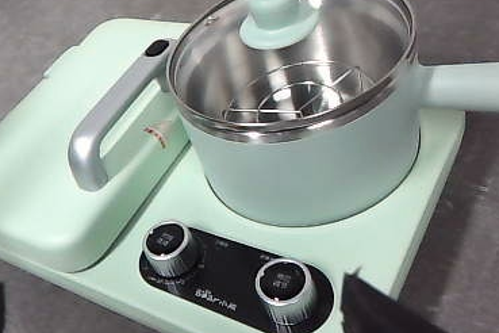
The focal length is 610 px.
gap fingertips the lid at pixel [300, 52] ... 28 cm
